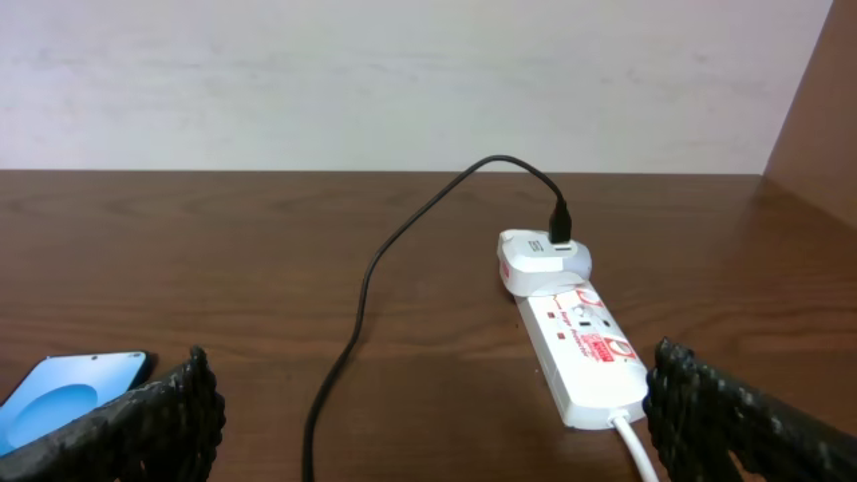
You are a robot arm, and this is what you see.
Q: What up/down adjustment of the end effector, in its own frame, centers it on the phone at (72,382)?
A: Down: 135 mm
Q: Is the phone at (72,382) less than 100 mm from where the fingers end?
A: No
